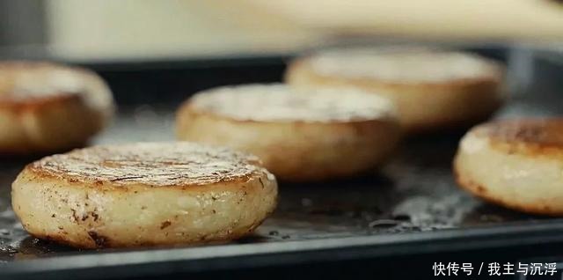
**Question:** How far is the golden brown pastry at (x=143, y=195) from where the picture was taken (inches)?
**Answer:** 16.6 inches.

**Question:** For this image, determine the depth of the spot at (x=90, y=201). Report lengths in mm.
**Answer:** 425 millimetres.

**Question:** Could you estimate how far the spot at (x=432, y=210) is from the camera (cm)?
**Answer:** Roughly 50.4 centimetres.

